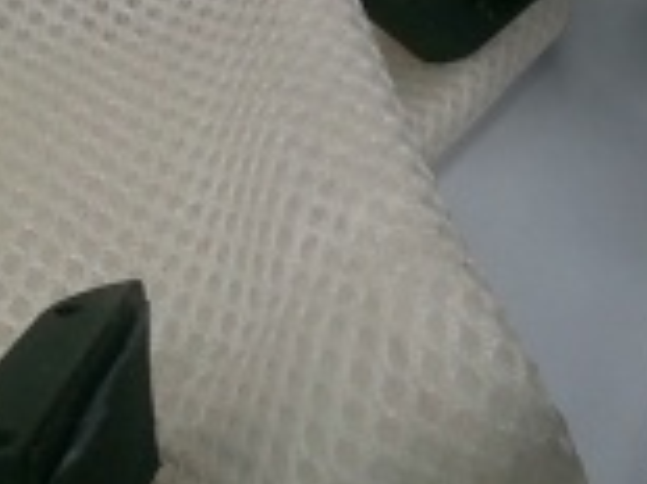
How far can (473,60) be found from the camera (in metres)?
0.20

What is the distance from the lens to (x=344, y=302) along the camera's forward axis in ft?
0.34

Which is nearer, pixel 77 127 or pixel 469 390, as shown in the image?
pixel 469 390

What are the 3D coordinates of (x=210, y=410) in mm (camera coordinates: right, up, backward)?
(-14, -21, -109)

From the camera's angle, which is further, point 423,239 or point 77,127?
point 77,127

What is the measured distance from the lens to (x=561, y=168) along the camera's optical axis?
20.3 centimetres

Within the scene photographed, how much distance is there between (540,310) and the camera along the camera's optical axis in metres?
0.18

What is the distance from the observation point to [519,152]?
0.20 m

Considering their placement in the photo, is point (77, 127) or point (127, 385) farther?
point (77, 127)

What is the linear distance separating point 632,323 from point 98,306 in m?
0.13

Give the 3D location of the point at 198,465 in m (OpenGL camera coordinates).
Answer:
(-0.014, -0.026, -0.103)

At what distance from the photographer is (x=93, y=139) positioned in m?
0.16

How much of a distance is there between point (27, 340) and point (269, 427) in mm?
29

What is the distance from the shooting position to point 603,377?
17.7cm

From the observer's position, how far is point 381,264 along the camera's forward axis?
103mm

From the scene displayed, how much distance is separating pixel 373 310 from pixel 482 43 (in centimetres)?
11.3

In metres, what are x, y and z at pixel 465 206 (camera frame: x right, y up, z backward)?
(0.030, 0.007, -0.194)

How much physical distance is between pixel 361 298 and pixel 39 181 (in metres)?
0.08

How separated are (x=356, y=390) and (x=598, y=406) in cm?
9.4

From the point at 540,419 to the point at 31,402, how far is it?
0.05 m

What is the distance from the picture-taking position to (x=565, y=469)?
0.10 m
